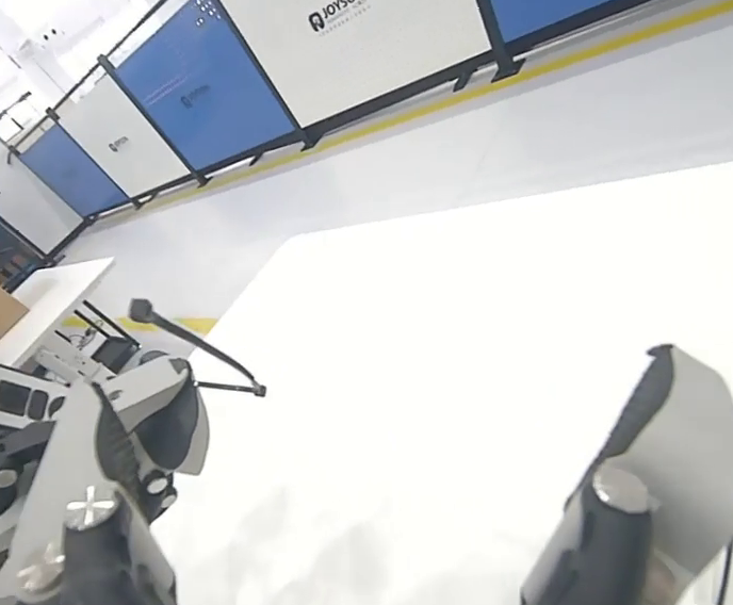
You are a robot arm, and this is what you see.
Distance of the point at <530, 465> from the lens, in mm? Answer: 294
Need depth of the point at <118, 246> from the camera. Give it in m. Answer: 4.070
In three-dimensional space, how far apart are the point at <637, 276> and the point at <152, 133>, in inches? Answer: 165.5
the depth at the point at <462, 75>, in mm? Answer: 2566
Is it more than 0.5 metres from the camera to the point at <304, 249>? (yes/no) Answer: yes
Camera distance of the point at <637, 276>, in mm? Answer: 360
